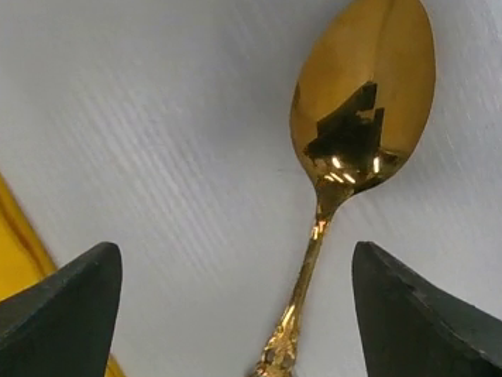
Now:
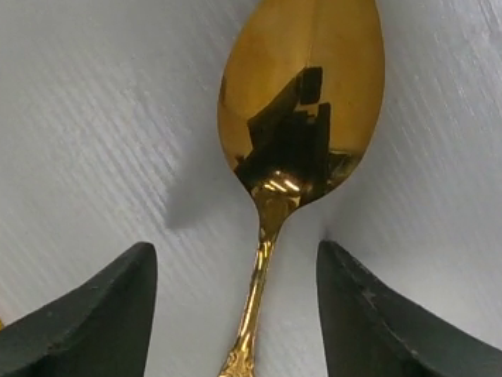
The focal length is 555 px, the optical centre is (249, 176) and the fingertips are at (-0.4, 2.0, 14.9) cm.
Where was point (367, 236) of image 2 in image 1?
[409, 223]
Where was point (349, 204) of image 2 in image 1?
[394, 194]
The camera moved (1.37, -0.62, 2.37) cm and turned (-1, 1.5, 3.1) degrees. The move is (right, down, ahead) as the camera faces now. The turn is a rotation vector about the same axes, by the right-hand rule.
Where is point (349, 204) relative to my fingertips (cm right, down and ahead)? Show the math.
In image 1: (394, 194)
Lens distortion: small
Without the rotation = (394, 194) rotated by (1, -1.5, -3.1) degrees = (379, 177)
Shift in x = 379 - 349 = 30 px
Pixels from centre = 379 - 249 = 130 px
Depth = (focal length × move right - pixels from centre × move ahead) / shift = (555 × 1.37 - 130 × 2.37) / 30 = (760.35 - 308.1) / 30 = 452.25 / 30 = 15.1 cm
Right of the camera = (x - centre x) × depth / focal length = (349 - 249) × 15.1 / 555 = 2.7 cm
Down from the camera = (y - centre y) × depth / focal length = (204 - 176) × 15.1 / 555 = 0.8 cm
From the fingertips = (right, down, depth) - fingertips = (2.7, 0.8, 15.1) - (-0.4, 2.0, 14.9) = (3.1, -1.2, 0.2) cm
Is that point where the fingertips would close? maybe
